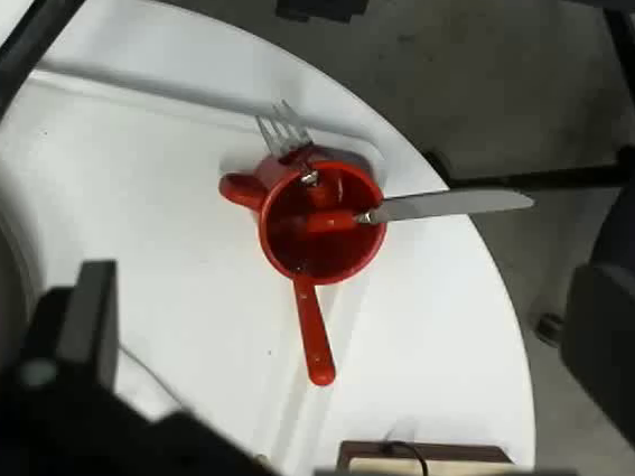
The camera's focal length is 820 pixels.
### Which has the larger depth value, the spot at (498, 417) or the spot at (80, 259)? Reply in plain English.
Looks like the spot at (498, 417).

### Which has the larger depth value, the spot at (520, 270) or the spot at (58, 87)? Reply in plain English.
Looks like the spot at (520, 270).

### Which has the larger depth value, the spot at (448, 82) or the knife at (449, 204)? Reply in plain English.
Looks like the spot at (448, 82).

